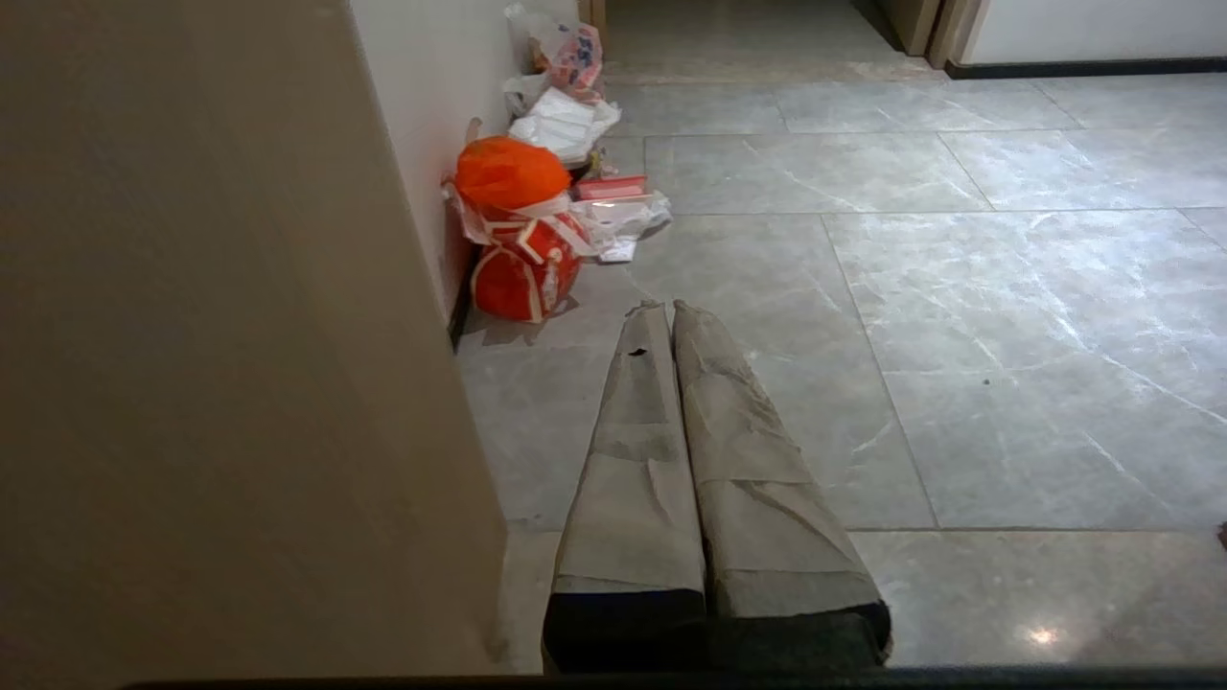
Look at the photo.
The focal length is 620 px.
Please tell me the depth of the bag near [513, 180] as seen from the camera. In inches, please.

around 40.6 in

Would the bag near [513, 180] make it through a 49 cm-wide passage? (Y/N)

Y

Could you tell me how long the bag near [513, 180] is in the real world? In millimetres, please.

around 338 mm

